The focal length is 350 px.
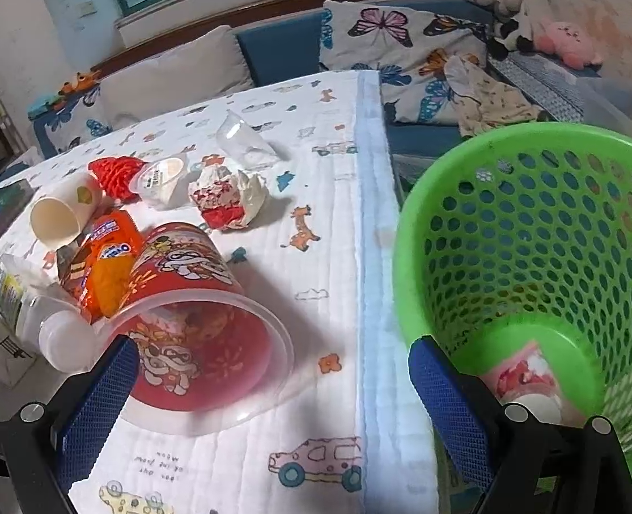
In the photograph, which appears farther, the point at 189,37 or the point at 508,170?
the point at 189,37

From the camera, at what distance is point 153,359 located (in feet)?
0.579

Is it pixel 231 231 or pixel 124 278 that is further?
pixel 231 231

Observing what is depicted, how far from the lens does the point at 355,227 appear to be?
255 millimetres

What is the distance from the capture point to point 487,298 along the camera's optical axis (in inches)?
13.54

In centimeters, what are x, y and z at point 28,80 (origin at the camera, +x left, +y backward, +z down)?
(151.9, -122.1, -95.0)

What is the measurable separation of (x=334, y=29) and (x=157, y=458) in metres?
1.235

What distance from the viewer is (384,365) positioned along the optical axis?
0.571 feet

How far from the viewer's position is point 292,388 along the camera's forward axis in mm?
176

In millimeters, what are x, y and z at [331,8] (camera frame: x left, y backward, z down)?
(-82, -991, -852)

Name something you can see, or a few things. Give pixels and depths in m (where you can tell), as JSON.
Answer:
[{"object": "green basket", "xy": [555, 285], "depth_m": 0.323}, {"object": "tipped red noodle cup", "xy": [198, 319]}]

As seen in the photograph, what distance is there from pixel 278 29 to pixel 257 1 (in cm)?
72.4

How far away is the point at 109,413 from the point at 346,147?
0.318 metres

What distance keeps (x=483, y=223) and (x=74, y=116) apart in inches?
62.90

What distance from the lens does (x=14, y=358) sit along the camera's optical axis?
188 mm

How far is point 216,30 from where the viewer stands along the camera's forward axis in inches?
40.43

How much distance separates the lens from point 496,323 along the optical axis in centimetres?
36.8

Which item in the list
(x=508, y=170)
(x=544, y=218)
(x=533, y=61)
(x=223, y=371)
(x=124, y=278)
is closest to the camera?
(x=223, y=371)
